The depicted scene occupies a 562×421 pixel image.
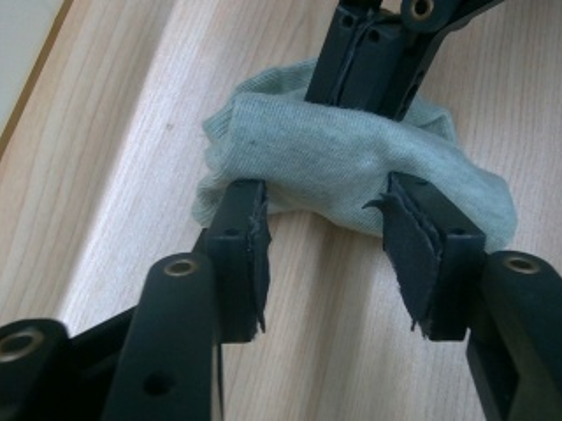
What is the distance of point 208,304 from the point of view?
0.062 metres

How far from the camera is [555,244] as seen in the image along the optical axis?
12.5 centimetres

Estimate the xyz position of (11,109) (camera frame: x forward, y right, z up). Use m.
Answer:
(0.147, -0.101, 0.038)

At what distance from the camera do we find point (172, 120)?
148 millimetres

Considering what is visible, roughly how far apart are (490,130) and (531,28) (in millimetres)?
49

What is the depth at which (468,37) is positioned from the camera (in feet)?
0.481

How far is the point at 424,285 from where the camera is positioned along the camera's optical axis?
0.250 feet

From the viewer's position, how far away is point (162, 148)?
14.5 cm

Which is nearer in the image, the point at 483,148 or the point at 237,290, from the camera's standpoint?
the point at 237,290

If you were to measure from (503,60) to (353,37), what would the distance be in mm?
95

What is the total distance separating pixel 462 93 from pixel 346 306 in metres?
0.091

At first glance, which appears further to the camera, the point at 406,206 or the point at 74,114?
the point at 74,114

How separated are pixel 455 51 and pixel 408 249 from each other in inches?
4.04

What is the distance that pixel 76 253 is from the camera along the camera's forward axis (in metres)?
0.138

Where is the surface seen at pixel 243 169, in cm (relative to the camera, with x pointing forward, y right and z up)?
(9.3, -0.9, 1.0)

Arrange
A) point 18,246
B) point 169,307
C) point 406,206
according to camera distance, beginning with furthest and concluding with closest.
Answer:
point 18,246 > point 406,206 > point 169,307

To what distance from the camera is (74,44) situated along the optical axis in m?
0.159
